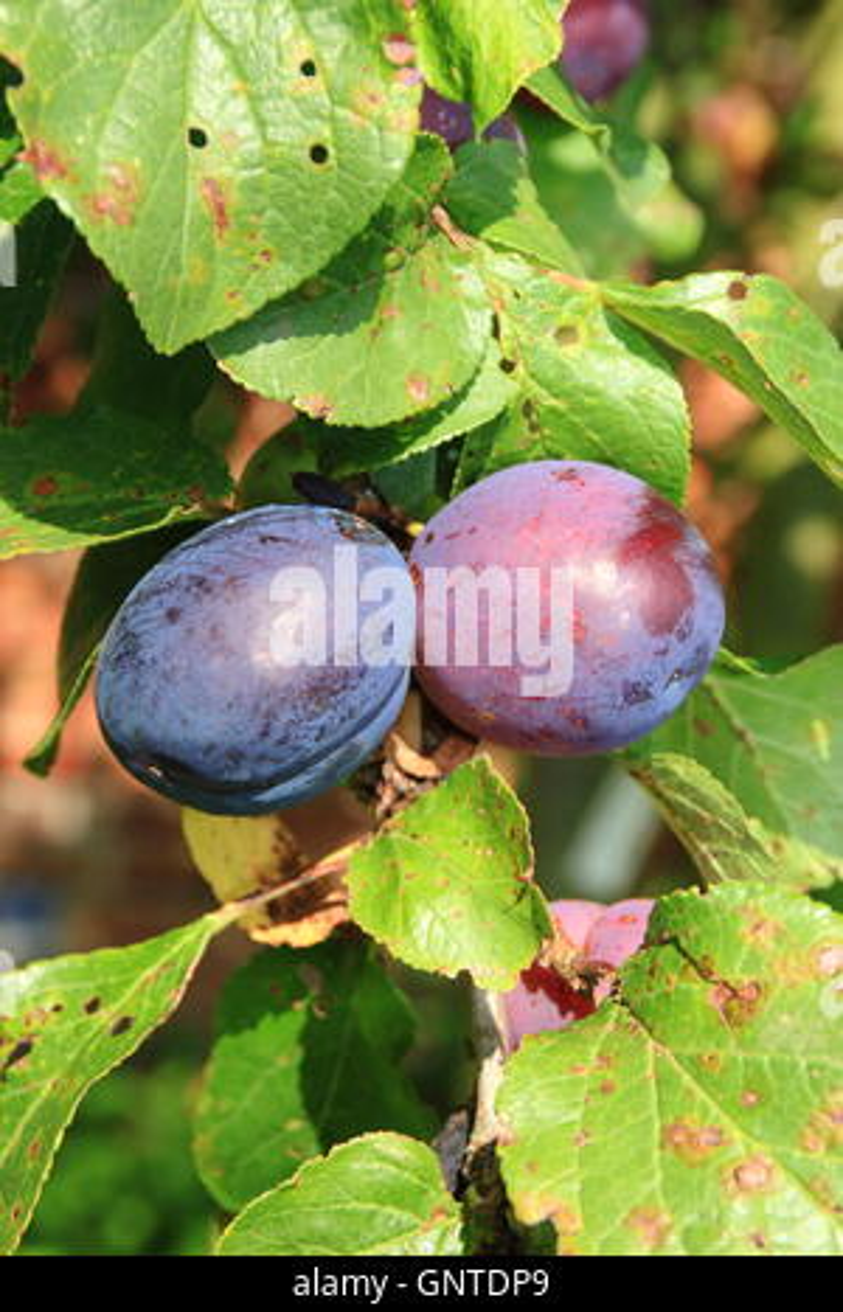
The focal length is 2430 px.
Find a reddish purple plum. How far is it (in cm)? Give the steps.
Location: (563, 608)
Endpoints: (420, 608), (723, 611)
Apparent size = √((723 - 420)² + (611 - 608)²) = 303 px
Actual size ≈ 4.0 cm
Depth = focal length × actual size / apparent size = 2430 × 4.0 / 303 = 32.1 cm
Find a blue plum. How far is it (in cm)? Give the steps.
Location: (259, 658)
Endpoints: (127, 768), (394, 549)
Apparent size = √((394 - 127)² + (768 - 549)²) = 345 px
Actual size ≈ 4.3 cm
Depth = focal length × actual size / apparent size = 2430 × 4.3 / 345 = 30.3 cm
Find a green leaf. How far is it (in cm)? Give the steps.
Location: (375, 318)
Endpoints: (282, 400), (453, 245)
Apparent size = √((453 - 282)² + (400 - 245)²) = 231 px
Actual size ≈ 3.0 cm
Depth = focal length × actual size / apparent size = 2430 × 3.0 / 231 = 31.6 cm
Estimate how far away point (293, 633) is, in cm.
30.4
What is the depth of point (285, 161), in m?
0.296
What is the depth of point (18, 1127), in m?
0.329
